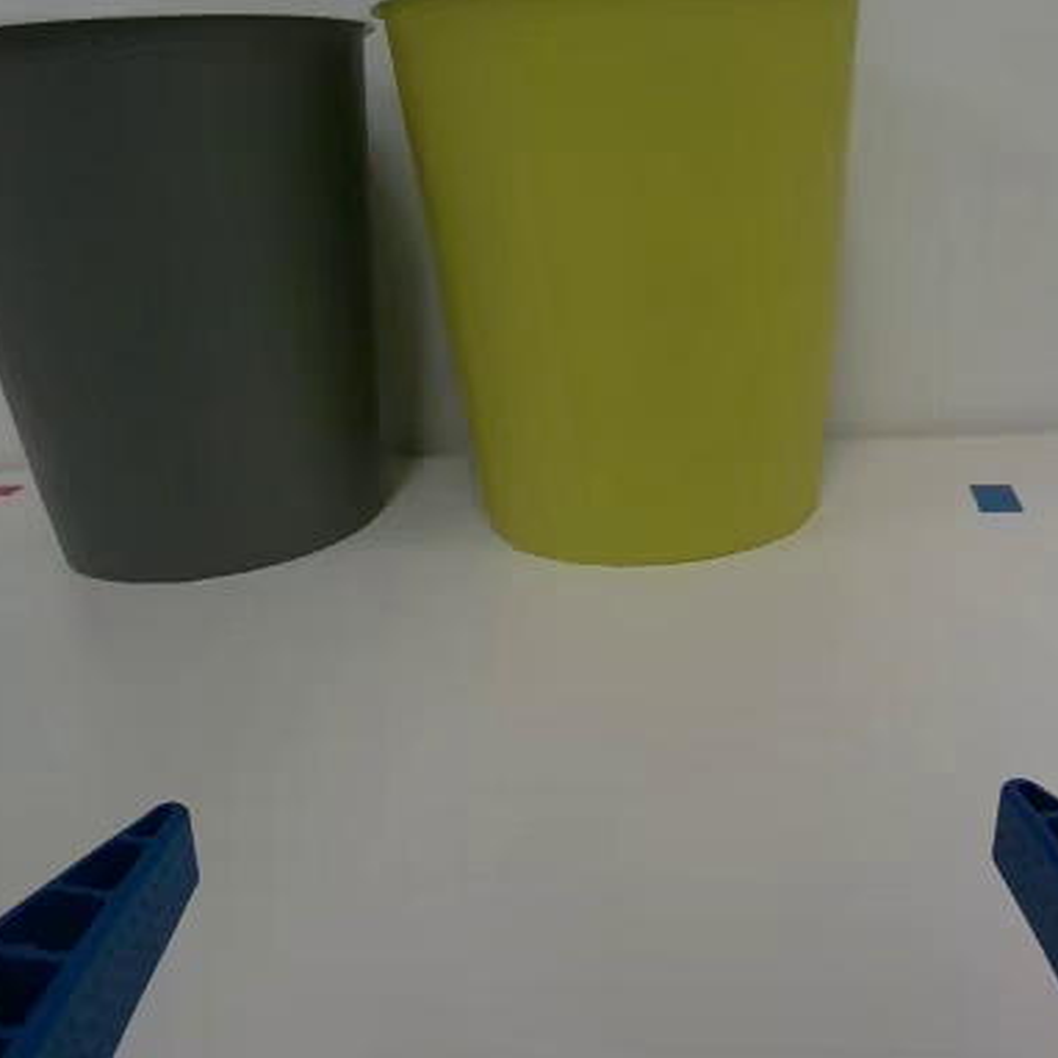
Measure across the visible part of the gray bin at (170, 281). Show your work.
Real size: about 23.1 cm
Edges: (147, 17), (165, 579)
Size in pixels = sqrt((165 - 147)^2 + (579 - 17)^2) = 562 px
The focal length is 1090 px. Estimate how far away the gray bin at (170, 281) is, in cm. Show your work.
Depth = focal length * real size / size in pixels = 1090 * 23.1 / 562 = 44.8 cm
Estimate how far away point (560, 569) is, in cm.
46.4
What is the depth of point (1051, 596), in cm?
40.1
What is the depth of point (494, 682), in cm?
37.1
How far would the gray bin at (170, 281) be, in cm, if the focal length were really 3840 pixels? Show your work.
Depth = focal length * real size / size in pixels = 3840 * 23.1 / 562 = 157.8 cm
